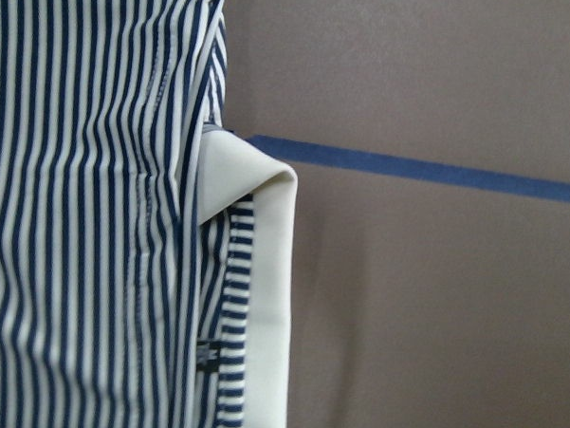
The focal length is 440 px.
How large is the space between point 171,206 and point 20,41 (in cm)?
9.4

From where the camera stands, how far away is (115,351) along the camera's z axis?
0.605ft

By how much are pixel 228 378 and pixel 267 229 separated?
0.067 m

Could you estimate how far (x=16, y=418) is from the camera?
177 mm

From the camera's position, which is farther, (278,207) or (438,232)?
(438,232)

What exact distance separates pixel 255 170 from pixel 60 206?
0.083 metres

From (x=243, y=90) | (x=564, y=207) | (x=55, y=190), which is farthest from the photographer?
(x=564, y=207)

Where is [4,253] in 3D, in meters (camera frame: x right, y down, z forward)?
(-0.115, 0.016, 0.178)

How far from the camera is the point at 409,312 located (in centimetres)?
21.3

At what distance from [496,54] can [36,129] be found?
0.726 ft

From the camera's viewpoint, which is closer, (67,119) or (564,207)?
(67,119)

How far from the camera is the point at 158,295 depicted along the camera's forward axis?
0.613 feet

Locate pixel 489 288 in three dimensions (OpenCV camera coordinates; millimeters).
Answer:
(102, 37, 219)

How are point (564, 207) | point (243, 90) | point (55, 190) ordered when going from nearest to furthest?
1. point (55, 190)
2. point (243, 90)
3. point (564, 207)

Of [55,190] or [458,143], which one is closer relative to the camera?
[55,190]

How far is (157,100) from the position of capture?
0.616ft

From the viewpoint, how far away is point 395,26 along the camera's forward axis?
21.6cm

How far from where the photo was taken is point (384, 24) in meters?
0.215

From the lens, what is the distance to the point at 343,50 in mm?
211

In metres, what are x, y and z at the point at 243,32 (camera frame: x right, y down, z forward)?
(-0.019, -0.084, 0.204)

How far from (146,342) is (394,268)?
118 millimetres

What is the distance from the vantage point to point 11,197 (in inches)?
7.12

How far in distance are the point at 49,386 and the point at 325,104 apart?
0.172 meters
